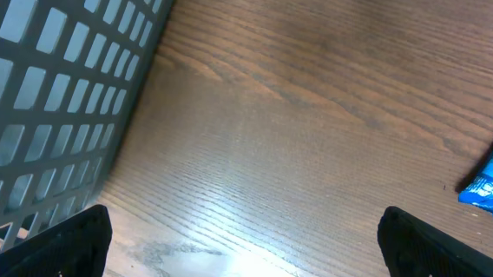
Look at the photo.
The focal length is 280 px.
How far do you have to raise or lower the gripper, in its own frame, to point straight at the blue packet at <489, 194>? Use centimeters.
Down 10.5 cm.
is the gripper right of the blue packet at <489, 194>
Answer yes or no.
No.
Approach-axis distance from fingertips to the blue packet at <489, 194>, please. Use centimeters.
Approx. 13.7 cm.
